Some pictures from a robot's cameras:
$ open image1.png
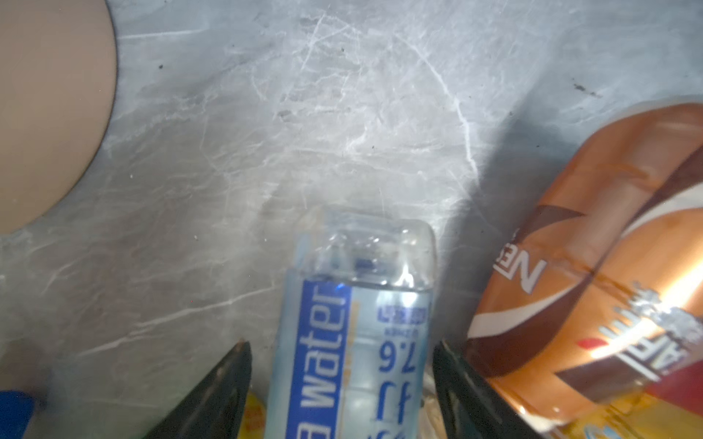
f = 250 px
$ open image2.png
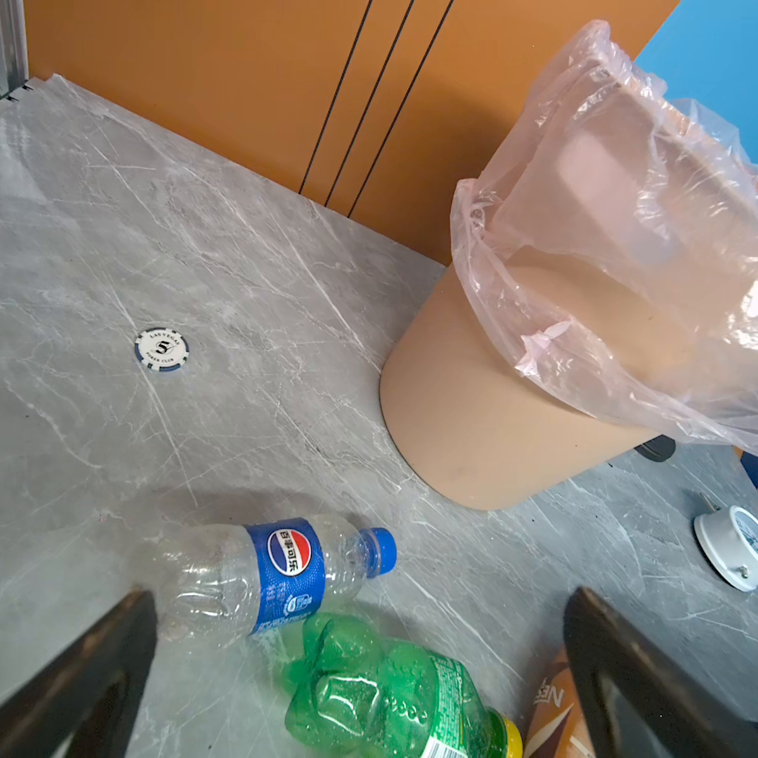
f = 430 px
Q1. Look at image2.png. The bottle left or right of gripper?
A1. left

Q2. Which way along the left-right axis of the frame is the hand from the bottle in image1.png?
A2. left

